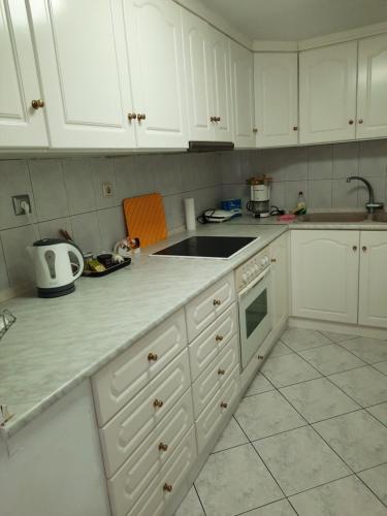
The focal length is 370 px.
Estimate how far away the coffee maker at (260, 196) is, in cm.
295.1
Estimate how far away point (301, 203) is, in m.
2.940
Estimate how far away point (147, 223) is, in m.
2.188
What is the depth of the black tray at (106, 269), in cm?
164.5
